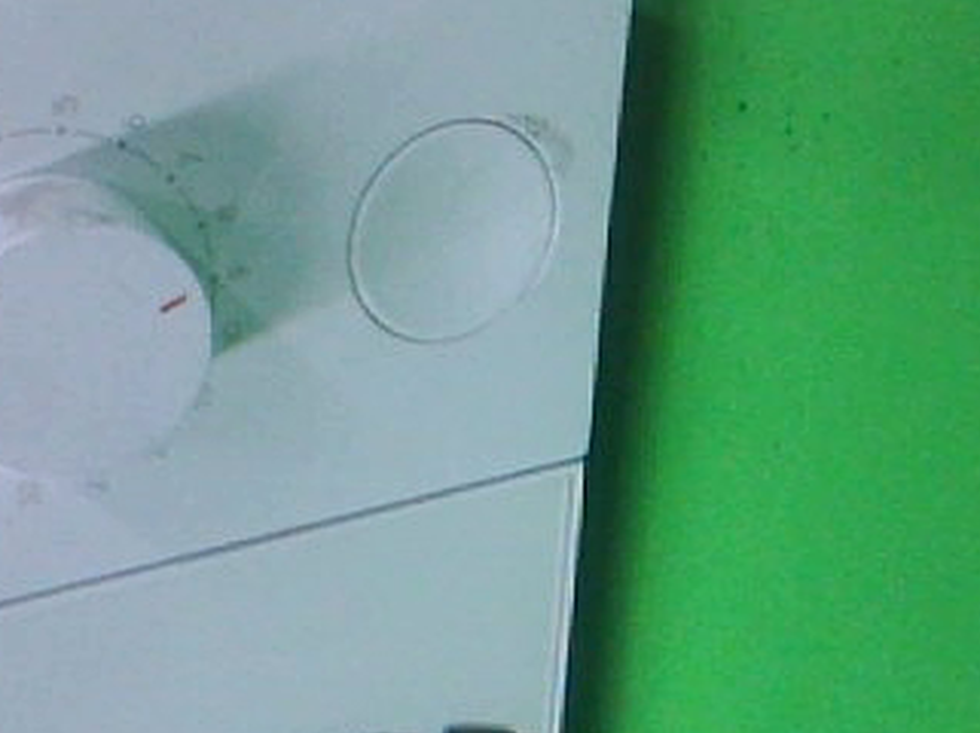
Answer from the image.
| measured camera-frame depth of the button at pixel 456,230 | 22.6cm |
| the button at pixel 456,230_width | 3.4cm |
